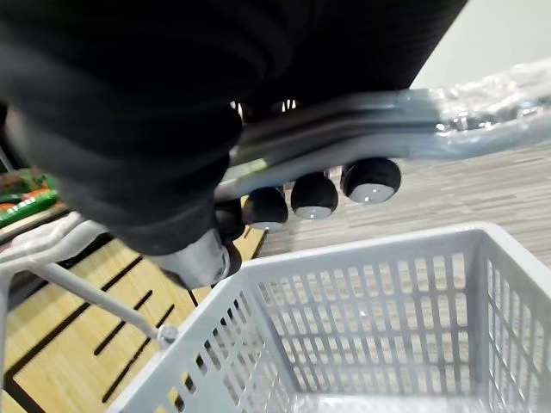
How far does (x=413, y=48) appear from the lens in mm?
63

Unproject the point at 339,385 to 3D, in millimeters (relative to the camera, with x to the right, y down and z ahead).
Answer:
(84, 205, 316)

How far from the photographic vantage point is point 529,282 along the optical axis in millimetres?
170

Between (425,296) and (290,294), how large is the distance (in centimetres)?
13.8

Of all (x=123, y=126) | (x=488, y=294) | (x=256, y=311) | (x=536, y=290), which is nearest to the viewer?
(x=123, y=126)

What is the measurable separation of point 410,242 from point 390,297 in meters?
0.064

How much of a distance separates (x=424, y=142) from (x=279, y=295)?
0.259m

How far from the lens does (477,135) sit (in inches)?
2.71

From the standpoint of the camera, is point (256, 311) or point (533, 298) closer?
point (533, 298)

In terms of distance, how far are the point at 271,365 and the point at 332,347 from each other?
7.5 centimetres

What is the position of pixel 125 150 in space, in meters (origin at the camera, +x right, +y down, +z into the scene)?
(-0.026, -0.012, 0.048)

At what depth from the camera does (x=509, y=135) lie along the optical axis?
2.66 inches

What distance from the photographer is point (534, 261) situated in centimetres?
17.8

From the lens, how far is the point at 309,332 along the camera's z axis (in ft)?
0.999

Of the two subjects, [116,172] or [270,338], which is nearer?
[116,172]

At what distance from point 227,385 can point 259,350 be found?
0.197ft

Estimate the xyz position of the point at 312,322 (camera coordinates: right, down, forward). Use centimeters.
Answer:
(4.9, 12.2, 30.0)

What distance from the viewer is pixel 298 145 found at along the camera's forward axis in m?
0.079

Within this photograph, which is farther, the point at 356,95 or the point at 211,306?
the point at 211,306

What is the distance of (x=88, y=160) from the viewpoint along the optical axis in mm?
48

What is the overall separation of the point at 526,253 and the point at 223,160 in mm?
236

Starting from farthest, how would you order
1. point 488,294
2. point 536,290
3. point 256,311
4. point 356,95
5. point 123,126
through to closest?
1. point 256,311
2. point 488,294
3. point 536,290
4. point 356,95
5. point 123,126

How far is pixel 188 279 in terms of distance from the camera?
9.1cm
